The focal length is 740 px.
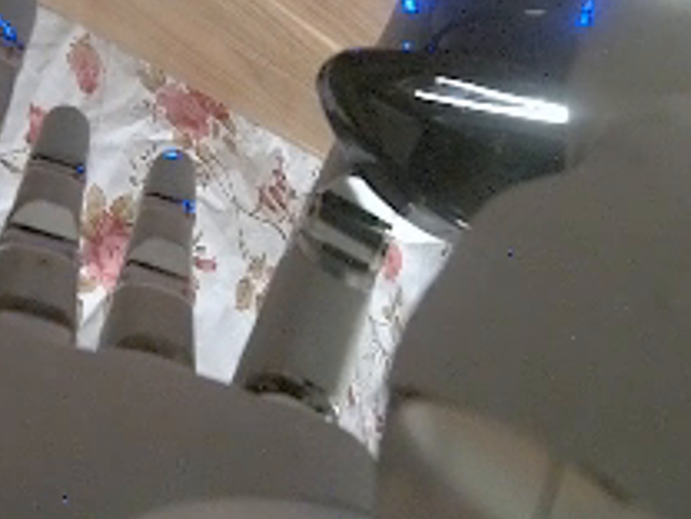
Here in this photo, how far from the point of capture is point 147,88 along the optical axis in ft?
2.091

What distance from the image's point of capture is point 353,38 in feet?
1.871

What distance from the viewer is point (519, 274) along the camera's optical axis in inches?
2.47

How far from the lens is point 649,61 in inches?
3.67

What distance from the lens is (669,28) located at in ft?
0.322

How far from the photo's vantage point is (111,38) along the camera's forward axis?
598mm

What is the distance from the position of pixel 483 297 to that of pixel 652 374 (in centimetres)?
1.2

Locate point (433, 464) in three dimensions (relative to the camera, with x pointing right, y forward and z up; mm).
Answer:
(6, 57, -13)

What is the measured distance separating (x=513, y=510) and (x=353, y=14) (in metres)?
0.515

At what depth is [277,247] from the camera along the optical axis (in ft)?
2.426

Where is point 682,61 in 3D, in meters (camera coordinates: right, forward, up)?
(0.039, 0.092, 0.022)

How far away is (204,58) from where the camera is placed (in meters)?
0.623
